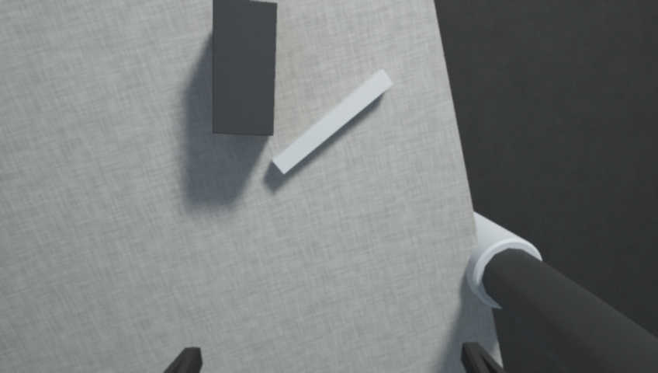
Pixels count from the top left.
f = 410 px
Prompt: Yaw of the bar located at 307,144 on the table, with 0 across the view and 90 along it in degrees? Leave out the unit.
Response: 39

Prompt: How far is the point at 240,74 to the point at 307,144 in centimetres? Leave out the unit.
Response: 10.2

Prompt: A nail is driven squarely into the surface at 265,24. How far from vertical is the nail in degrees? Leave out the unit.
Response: 0

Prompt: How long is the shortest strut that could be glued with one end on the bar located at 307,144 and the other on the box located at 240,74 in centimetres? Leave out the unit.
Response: 2.2

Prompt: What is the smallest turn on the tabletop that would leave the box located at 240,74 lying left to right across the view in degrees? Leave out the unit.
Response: 87

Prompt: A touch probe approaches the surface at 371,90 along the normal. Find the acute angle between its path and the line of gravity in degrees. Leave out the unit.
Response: 0

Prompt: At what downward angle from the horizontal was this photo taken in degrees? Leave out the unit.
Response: 75

